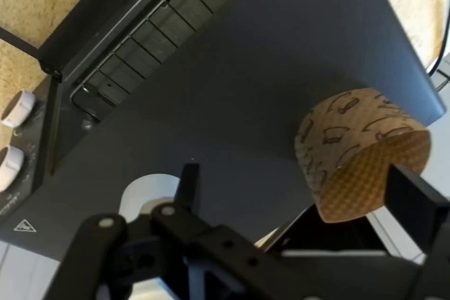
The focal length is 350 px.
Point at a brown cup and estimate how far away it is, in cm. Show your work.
Position in the image: (354, 147)
Opposite edges: (303, 173), (424, 126)
Size in pixels = sqrt((424 - 303)**2 + (173 - 126)**2) = 130 px
Physical size ~ 8.4 cm
Depth = focal length * physical size / size in pixels = 350 * 8.4 / 130 = 22.6 cm
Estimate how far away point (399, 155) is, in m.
0.250
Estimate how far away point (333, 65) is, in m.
0.244
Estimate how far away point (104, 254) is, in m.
0.094
